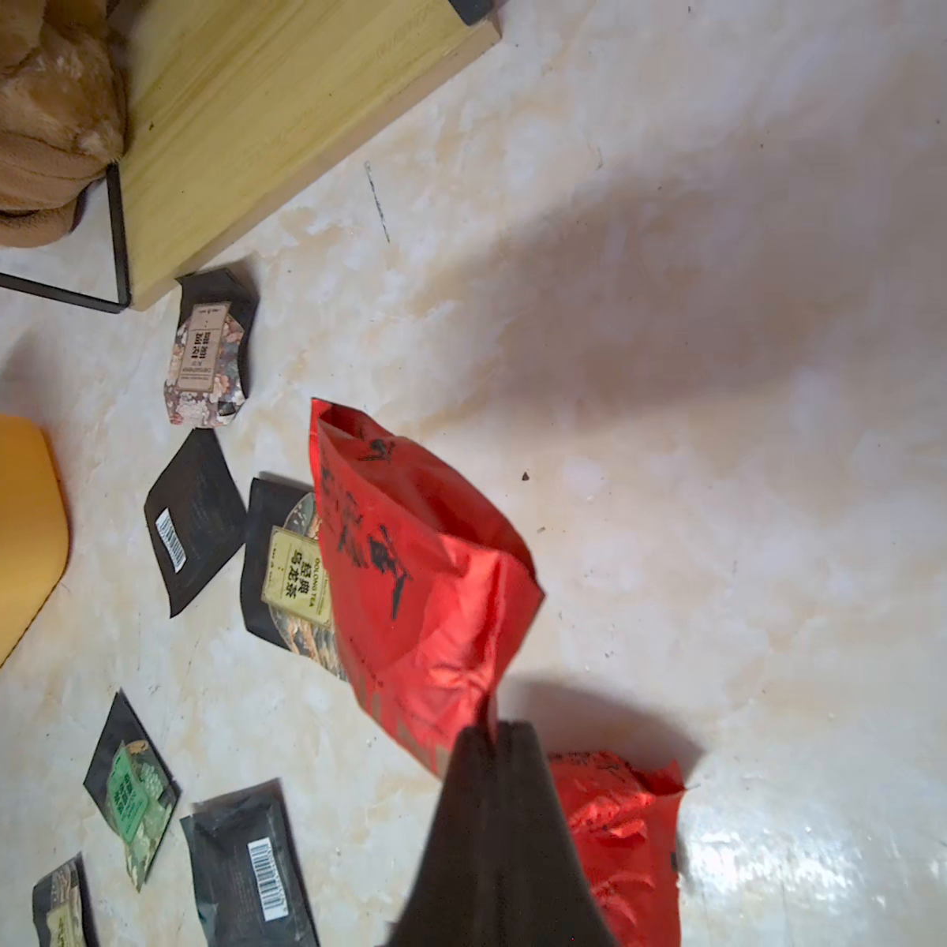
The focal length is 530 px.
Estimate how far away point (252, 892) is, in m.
0.283
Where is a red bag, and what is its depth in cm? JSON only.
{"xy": [436, 593], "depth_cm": 9.0}
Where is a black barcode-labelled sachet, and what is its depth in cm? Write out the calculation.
Pixel: (162, 521)
Edges: (160, 513), (181, 568)
Size in the image = √((181 − 160)² + (568 − 513)²) = 59 px
Physical size ≈ 3.7 cm
Distance from the camera = focal length × physical size ÷ size in the image = 530 × 3.7 ÷ 59 = 33.2 cm
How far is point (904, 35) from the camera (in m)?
0.156
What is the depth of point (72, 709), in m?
0.399
